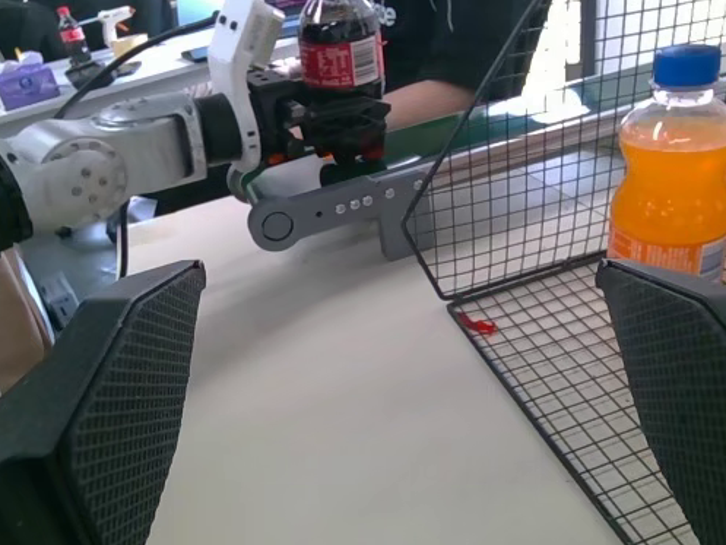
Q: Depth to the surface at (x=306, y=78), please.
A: roughly 41.4 centimetres
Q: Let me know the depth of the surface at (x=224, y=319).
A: roughly 43.6 centimetres
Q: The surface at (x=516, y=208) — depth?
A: roughly 48.7 centimetres
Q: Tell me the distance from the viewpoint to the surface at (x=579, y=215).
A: roughly 46.6 centimetres
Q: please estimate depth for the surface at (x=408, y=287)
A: roughly 42.8 centimetres
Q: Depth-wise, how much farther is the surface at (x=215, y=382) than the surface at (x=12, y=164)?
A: roughly 6.0 centimetres
